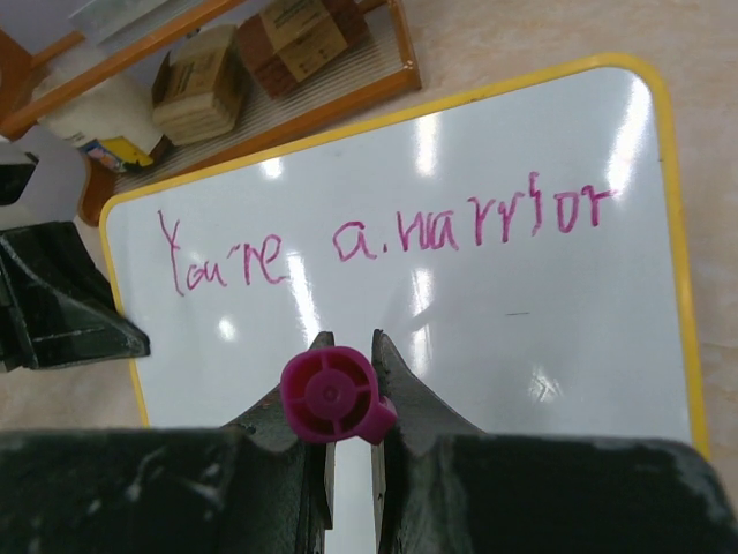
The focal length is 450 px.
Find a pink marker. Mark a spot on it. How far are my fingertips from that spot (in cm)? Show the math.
Where the fingertips would meet: at (357, 342), depth ≈ 14.9 cm
Pink marker: at (329, 389), depth ≈ 7.8 cm
Ahead = object depth - fingertip depth = 7.8 - 14.9 = -7.1 cm
Right of the fingertips ≈ -0.3 cm
Down from the fingertips ≈ -0.1 cm
Total distance = sqrt(ahead^2 + right^2 + down^2) = sqrt((-7.1)^2 + (-0.3)^2 + (-0.1)^2) = 7.1 cm
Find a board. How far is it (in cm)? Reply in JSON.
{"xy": [496, 225], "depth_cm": 21.2}
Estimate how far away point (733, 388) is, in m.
0.268
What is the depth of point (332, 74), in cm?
56.2
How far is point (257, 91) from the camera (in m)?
0.609
